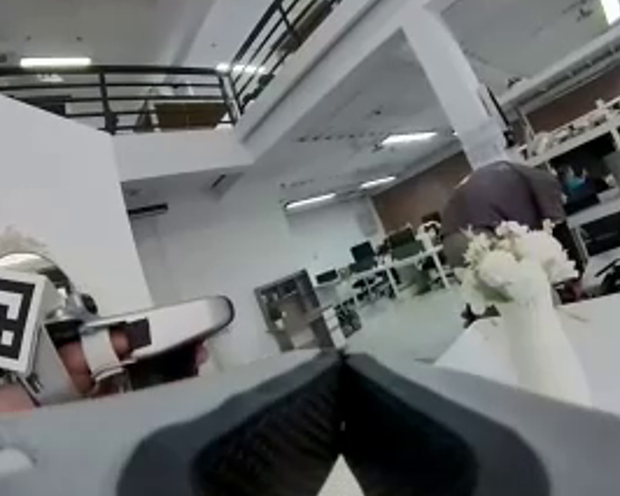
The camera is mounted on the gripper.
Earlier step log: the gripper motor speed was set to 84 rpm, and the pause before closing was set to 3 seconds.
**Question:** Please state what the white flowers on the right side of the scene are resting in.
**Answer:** The white flowers are in a white vase.

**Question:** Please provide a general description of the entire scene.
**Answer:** The photo shows a bright indoor workspace with white walls, ceiling lights and a railed upper level, viewed at a tilt. Dark gripper jaws occupy the bottom of the view, with a hand and a device bearing a black-and-white square marker on the left. On the right, a person in dark clothing is bending over, and desks and chairs are visible in the background.

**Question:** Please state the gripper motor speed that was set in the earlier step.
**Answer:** The gripper motor speed was set to 84 rpm.

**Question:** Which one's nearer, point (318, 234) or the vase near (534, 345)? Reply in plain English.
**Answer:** In the depth comparison of point (318, 234) and the vase near (534, 345), the closer one is the vase near (534, 345).

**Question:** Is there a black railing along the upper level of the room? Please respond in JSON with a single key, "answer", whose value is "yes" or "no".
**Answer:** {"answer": "yes"}

